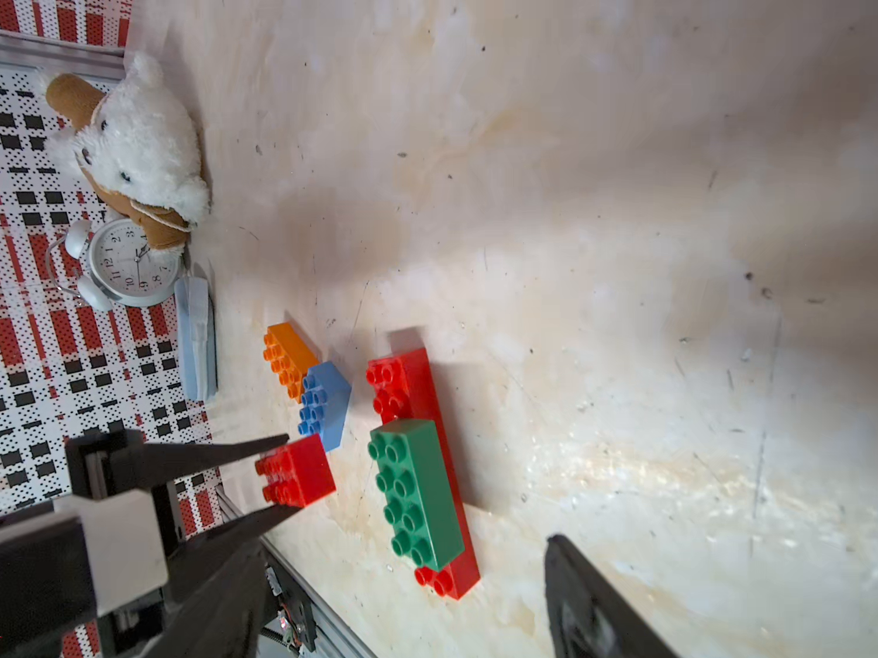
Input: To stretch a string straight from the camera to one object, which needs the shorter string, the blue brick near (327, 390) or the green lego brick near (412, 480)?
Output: The green lego brick.
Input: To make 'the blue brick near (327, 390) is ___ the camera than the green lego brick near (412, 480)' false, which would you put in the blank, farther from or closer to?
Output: Closer to.
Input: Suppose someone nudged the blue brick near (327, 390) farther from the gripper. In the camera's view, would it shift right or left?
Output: Left.
